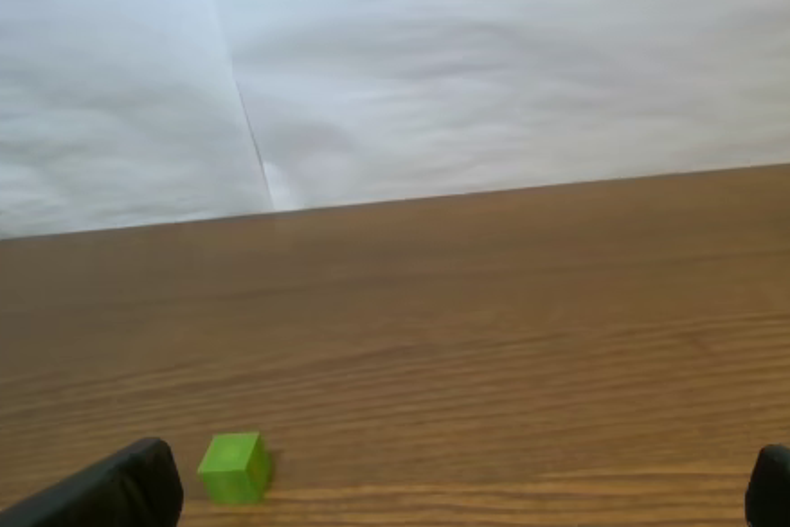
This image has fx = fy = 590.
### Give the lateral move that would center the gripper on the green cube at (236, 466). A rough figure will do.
left by 5 in

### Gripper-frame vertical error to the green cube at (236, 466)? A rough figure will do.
down by 6 in

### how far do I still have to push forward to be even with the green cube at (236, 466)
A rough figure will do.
6 in

